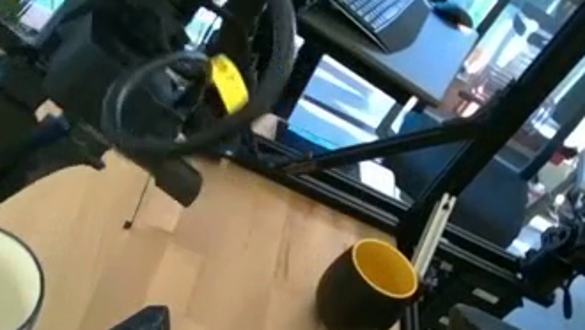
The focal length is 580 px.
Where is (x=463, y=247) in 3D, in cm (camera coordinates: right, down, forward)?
(28.7, 14.1, 98.2)

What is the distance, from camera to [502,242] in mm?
1881

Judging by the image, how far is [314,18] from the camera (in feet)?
4.261

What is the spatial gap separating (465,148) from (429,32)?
81.0 centimetres

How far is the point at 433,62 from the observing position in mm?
1420

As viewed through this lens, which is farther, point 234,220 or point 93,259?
point 234,220

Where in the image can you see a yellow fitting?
[224,80]

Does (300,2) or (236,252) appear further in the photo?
(300,2)

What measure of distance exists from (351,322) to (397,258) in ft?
0.319

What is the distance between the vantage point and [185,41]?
309mm

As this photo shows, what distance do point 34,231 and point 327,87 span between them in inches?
102.31

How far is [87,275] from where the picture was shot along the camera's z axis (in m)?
0.611

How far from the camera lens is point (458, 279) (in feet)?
3.180

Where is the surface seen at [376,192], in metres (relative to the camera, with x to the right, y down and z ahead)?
(0.138, 0.047, 0.972)

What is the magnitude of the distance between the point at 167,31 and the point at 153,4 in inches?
0.58

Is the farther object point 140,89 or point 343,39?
point 343,39

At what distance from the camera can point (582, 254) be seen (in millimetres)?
882

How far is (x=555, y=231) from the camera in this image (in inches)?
37.44
